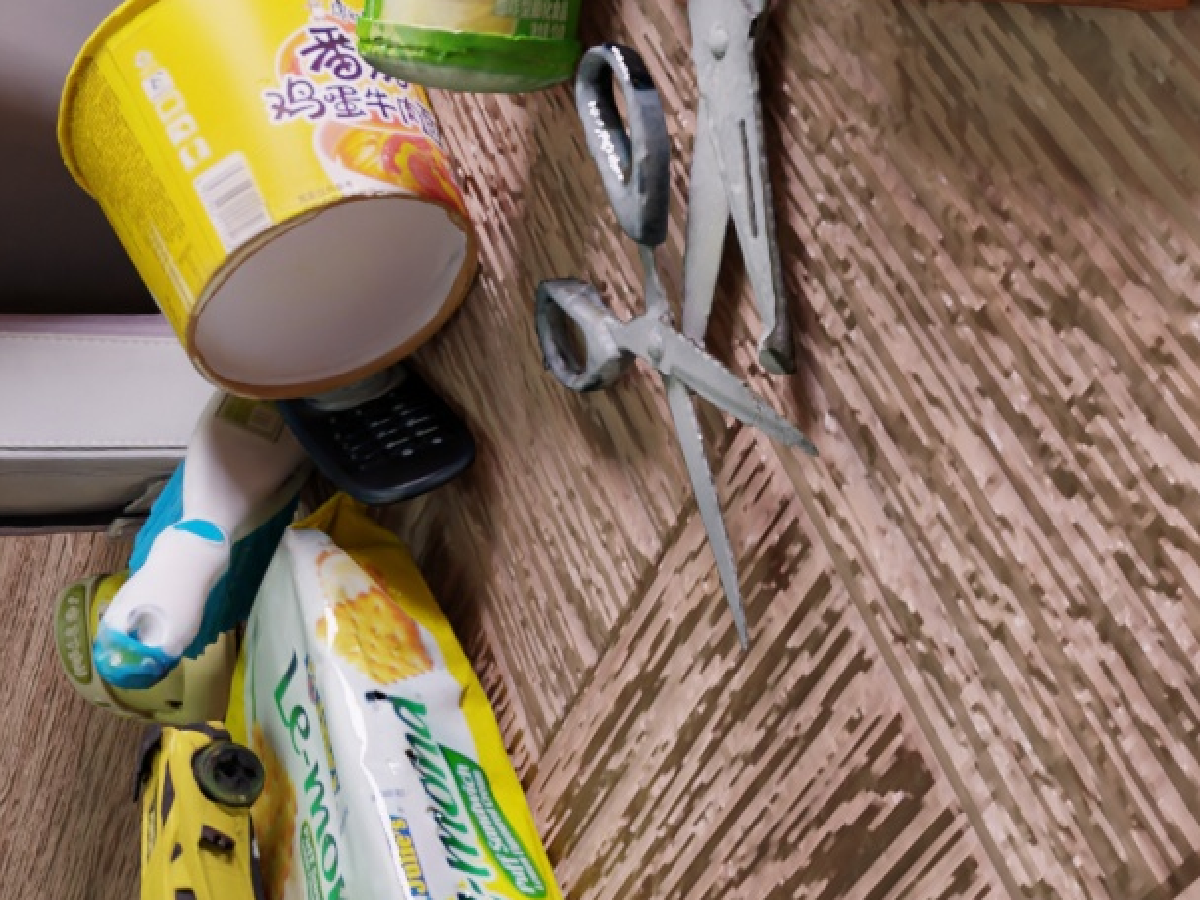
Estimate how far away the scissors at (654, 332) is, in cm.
49.9
